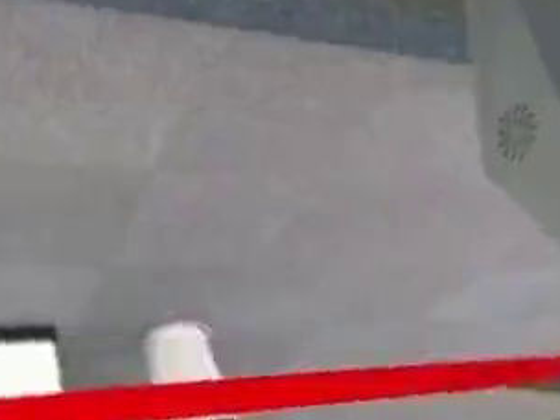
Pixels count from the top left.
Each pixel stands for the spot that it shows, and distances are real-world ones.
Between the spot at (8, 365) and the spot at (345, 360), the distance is 5 feet.
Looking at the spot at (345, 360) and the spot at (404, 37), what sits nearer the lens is the spot at (404, 37).
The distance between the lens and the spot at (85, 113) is 6 feet.
